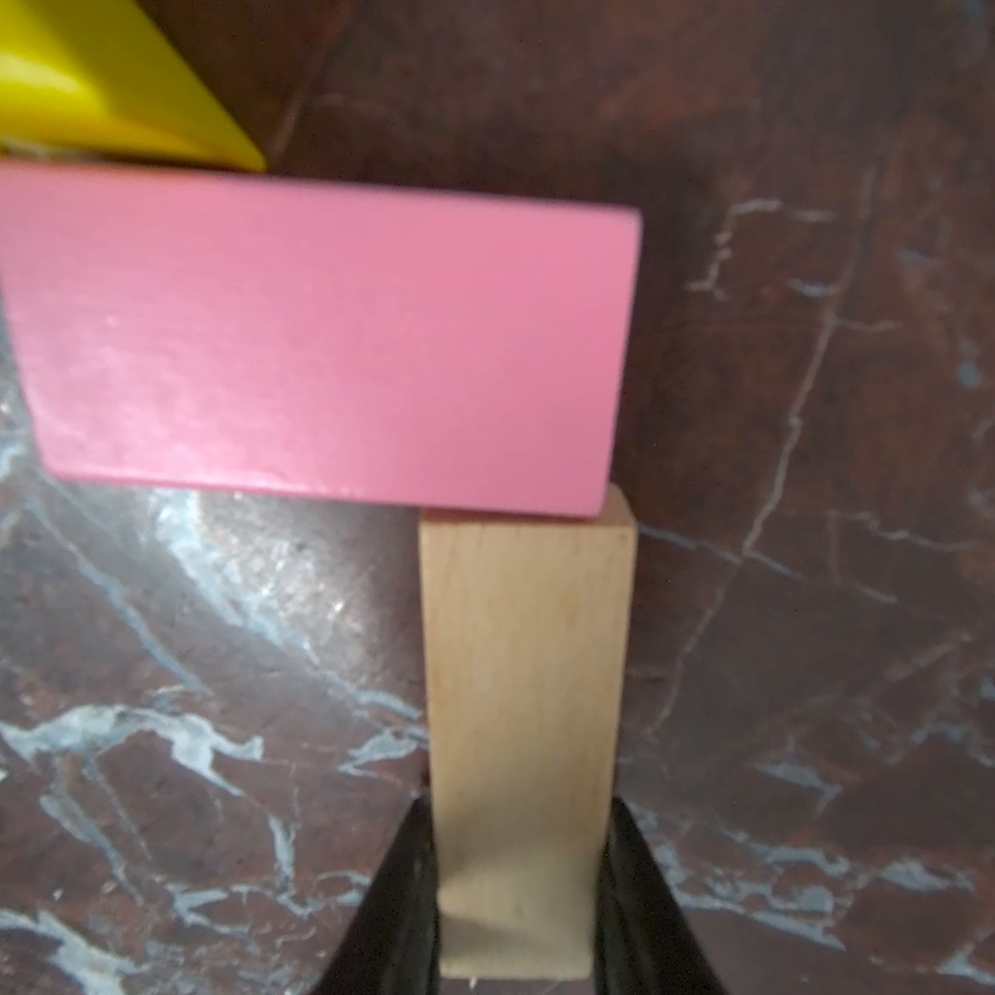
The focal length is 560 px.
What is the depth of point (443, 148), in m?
0.062
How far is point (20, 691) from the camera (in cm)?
8.8
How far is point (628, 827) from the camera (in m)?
0.082
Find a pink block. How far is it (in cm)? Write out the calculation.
Pixel: (279, 337)
Opposite edges: (6, 316), (622, 361)
Size in pixels = √((622 − 6)² + (361 − 316)²) = 618 px
Physical size ≈ 6.0 cm
Distance from the camera = focal length × physical size ÷ size in pixels = 560 × 6.0 ÷ 618 = 5.4 cm
